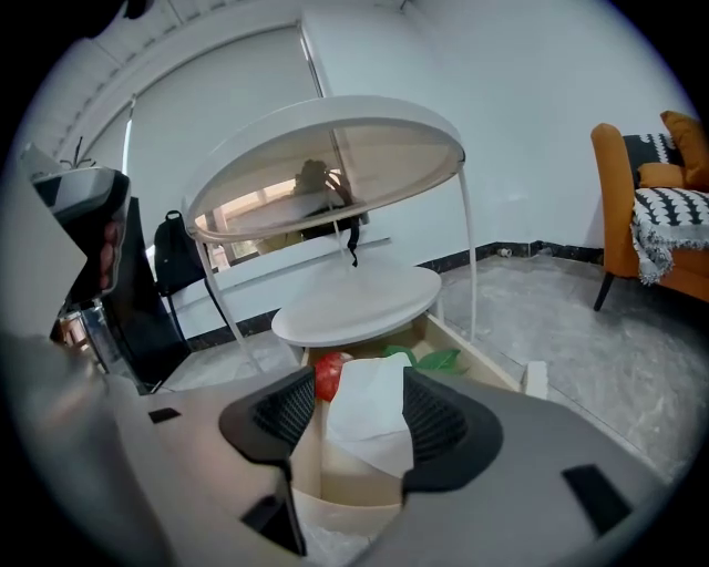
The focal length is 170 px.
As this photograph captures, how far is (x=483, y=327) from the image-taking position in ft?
1.446

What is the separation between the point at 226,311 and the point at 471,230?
0.531m

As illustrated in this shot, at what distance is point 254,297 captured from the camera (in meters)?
0.820

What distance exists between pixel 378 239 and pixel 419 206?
1.048 feet

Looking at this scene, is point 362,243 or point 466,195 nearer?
point 466,195

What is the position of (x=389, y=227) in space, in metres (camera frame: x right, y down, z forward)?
(0.172, -0.321, 0.876)

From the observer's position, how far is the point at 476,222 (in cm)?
98.2

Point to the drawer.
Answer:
(476, 352)

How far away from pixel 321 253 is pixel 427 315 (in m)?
0.663

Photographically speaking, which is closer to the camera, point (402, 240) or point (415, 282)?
point (415, 282)

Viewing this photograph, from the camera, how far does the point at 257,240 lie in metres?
0.799

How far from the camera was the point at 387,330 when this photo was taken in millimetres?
243

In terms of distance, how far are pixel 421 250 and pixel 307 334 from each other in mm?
876

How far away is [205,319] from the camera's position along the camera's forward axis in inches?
30.60

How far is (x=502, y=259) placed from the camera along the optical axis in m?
0.940

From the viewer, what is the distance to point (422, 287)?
0.349 m

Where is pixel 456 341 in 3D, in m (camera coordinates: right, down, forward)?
(0.135, 0.075, 0.204)
